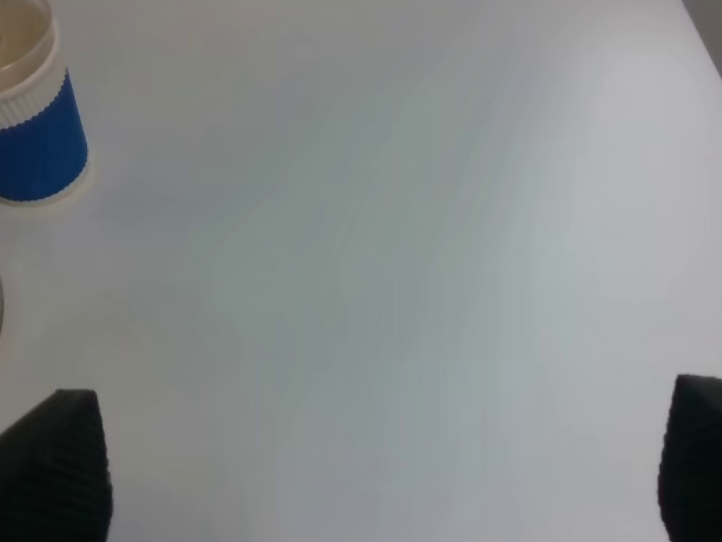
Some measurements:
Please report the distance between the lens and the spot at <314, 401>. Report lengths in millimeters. Estimated at 371 mm.
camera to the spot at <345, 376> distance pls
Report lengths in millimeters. The depth is 379 mm.
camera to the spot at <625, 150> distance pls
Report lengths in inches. 18.5 in from the camera.
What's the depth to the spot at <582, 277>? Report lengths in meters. Maybe 0.415 m.
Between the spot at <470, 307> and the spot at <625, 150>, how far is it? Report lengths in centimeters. Looks like 14.4 cm.
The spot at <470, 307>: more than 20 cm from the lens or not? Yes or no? yes
